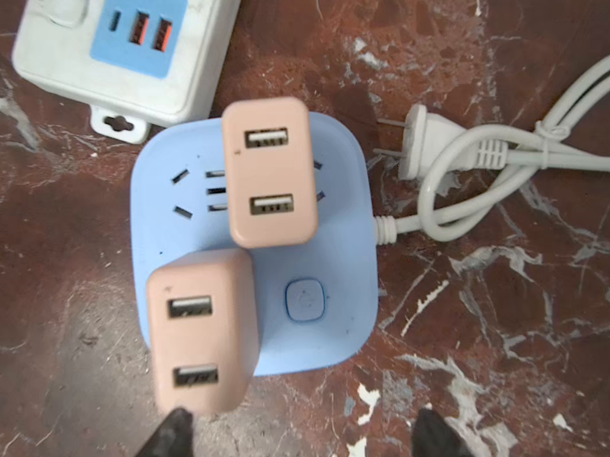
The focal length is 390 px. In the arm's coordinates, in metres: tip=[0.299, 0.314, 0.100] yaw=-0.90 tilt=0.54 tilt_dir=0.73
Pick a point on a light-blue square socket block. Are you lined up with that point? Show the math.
Light-blue square socket block: pixel (316, 335)
Spot straight below the gripper: (299, 351)
Offset right in the image ≈ 0.007 m
Offset up in the image ≈ 0.006 m
Image right, in the arm's axes = (cos(yaw), sin(yaw)) = (cos(-0.90), sin(-0.90)) = (0.622, -0.783)
Image up, in the arm's axes = (-sin(yaw), cos(yaw)) = (0.783, 0.622)
Move = offset right × image right + offset up × image up = 0.007 × (0.622, -0.783) + 0.006 × (0.783, 0.622) = (0.009, -0.002) m
Target = tip + move = (0.299, 0.314) + (0.009, -0.002) = (0.308, 0.312) m
Length of the move = √(0.009² + (-0.002)²) = 0.009 m
Lined up (within 0.02 m)? 0.009 < 0.02, so yes
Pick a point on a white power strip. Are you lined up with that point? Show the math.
White power strip: pixel (129, 53)
Spot straight below the gripper: (299, 351)
Offset right in the image ≈ -0.069 m
Offset up in the image ≈ 0.113 m
Image right, in the arm's axes = (cos(yaw), sin(yaw)) = (cos(-0.90), sin(-0.90)) = (0.622, -0.783)
Image up, in the arm's axes = (-sin(yaw), cos(yaw)) = (0.783, 0.622)
Move = offset right × image right + offset up × image up = -0.069 × (0.622, -0.783) + 0.113 × (0.783, 0.622) = (0.046, 0.124) m
Target = tip + move = (0.299, 0.314) + (0.046, 0.124) = (0.345, 0.438) m
Length of the move = √(0.046² + 0.124²) = 0.132 m
Lined up (within 0.02 m)? 0.132 ≥ 0.02, so no
